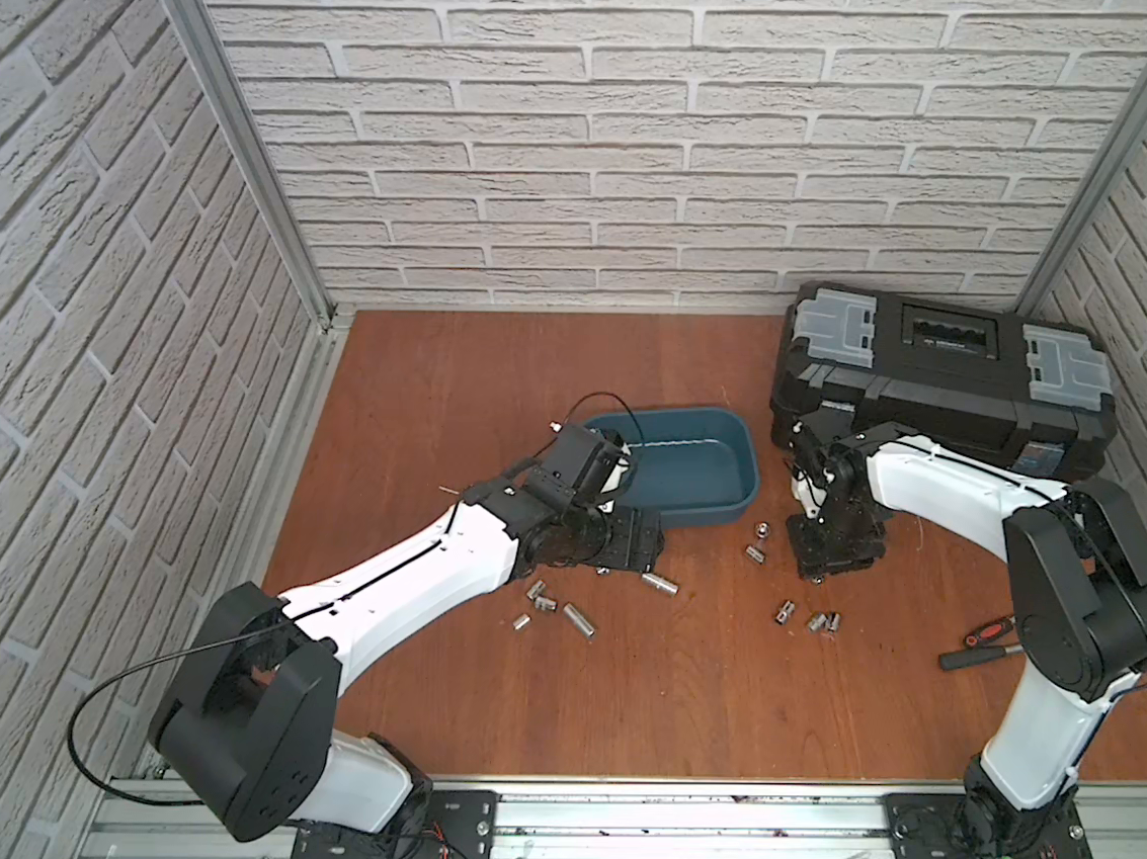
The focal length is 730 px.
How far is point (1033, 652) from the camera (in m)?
0.53
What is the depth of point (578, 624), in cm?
88.9
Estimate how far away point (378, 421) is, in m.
1.09
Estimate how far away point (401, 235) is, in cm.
115.9
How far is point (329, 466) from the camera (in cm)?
104.1
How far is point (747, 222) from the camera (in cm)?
113.4
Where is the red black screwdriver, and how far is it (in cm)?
(986, 643), 87.6 cm
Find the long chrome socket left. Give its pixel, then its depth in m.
(575, 615), 0.895 m
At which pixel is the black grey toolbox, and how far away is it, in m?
(1010, 381), 0.912 m
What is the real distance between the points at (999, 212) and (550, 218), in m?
0.69
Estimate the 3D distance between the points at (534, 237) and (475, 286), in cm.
15.1
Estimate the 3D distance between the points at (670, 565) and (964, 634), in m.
0.36
